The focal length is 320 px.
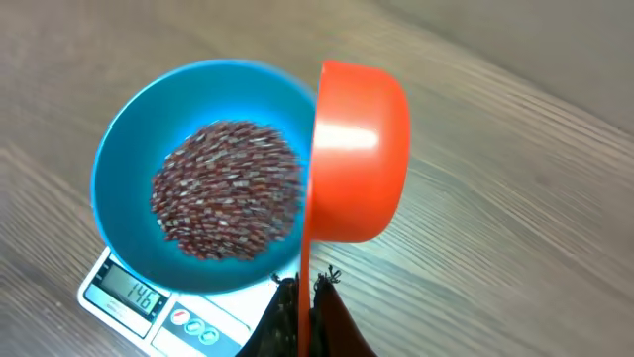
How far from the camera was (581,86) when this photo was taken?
0.357 metres

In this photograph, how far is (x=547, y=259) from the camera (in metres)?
0.303

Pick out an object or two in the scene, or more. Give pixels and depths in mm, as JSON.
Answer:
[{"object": "scoop", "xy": [357, 149], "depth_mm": 103}]

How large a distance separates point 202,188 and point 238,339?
12.6 centimetres

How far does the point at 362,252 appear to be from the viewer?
30.2 cm

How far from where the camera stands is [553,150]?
1.105 feet

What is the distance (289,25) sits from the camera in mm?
379

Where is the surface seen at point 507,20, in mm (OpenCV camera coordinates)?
(233, -189, 385)

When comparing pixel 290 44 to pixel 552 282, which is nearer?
pixel 552 282

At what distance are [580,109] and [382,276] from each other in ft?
0.948

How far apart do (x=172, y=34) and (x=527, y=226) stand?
0.435 meters

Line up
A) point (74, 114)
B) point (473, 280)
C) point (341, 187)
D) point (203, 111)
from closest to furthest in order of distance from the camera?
1. point (341, 187)
2. point (203, 111)
3. point (473, 280)
4. point (74, 114)

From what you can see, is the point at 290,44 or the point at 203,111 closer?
the point at 203,111

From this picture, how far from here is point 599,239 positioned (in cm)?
31.0

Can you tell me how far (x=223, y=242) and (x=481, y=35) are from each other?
1.211 feet

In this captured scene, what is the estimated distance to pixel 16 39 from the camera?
1.202 feet

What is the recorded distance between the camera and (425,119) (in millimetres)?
344

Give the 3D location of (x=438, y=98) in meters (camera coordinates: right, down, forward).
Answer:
(0.136, -0.086, 0.353)
